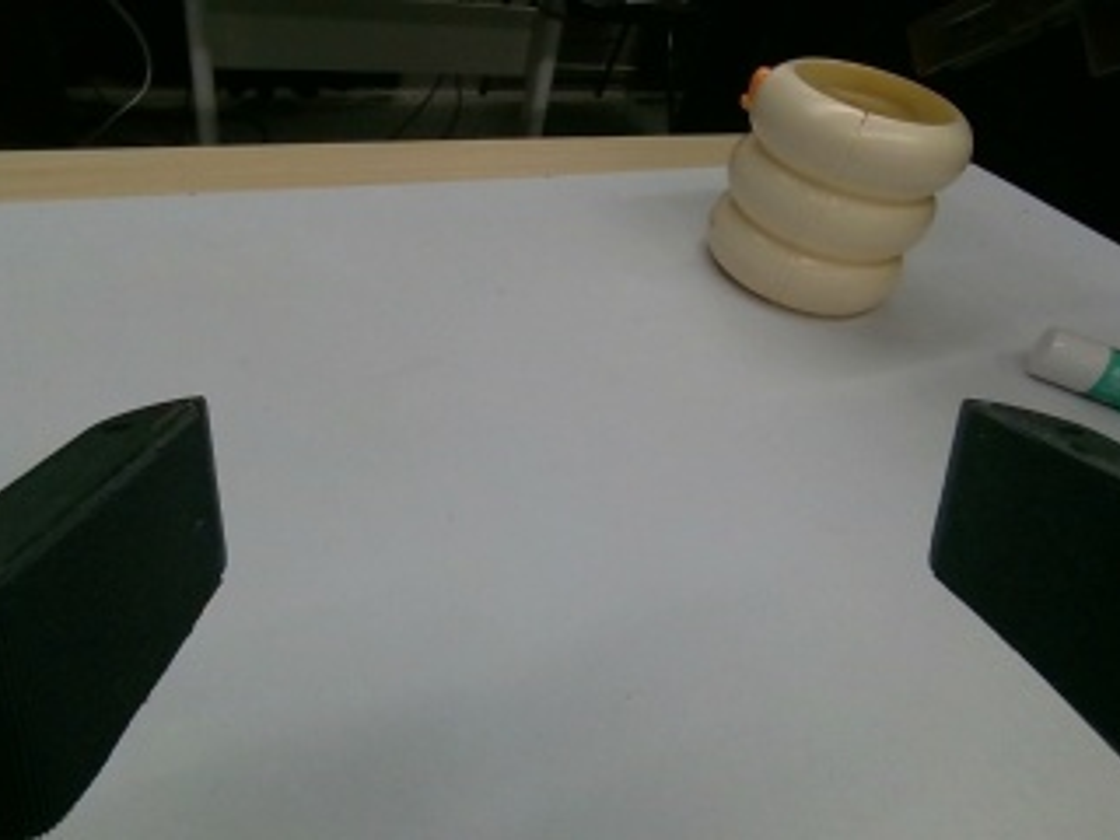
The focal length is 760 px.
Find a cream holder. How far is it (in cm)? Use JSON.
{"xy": [852, 152], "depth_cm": 32.7}
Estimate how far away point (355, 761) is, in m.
0.19
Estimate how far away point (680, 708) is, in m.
0.21
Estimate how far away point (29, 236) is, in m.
0.32
